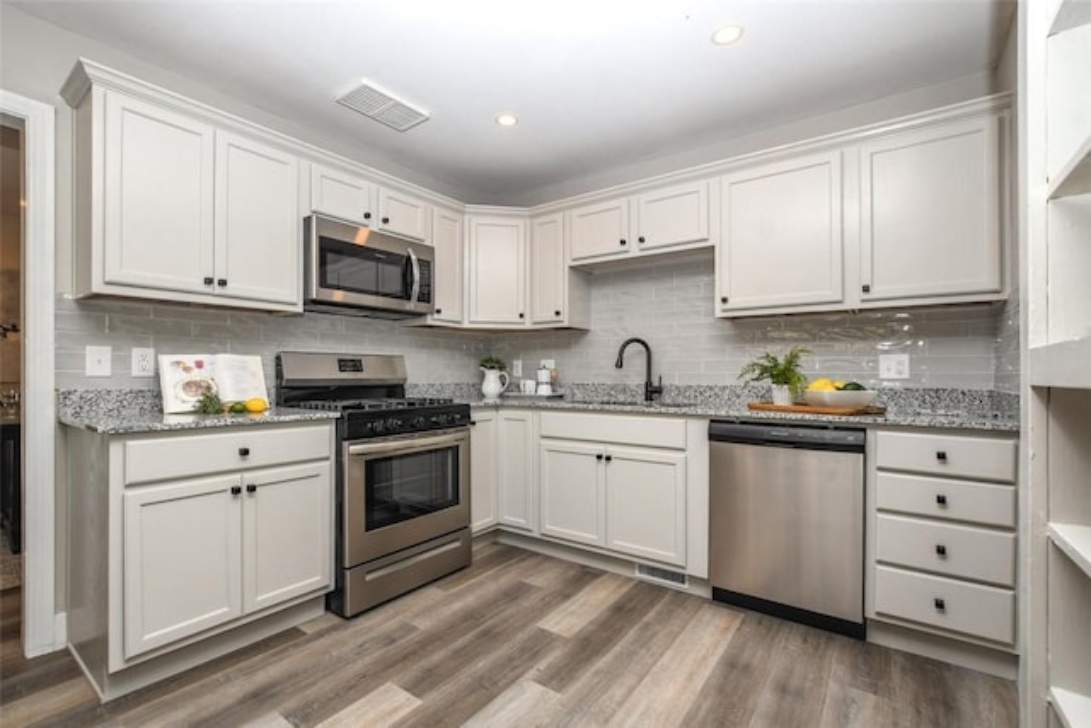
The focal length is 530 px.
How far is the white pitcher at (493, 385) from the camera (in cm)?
370.9
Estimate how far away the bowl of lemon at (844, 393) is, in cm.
243.9
